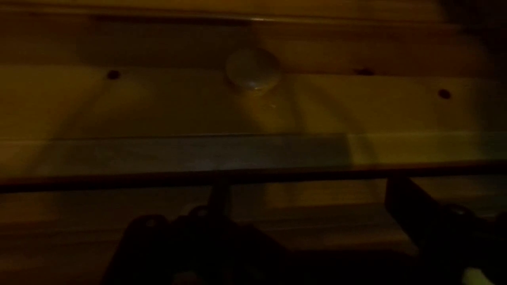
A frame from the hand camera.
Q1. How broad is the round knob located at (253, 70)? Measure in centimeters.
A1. about 4.7 cm

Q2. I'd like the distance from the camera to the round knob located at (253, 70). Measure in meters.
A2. about 0.231 m

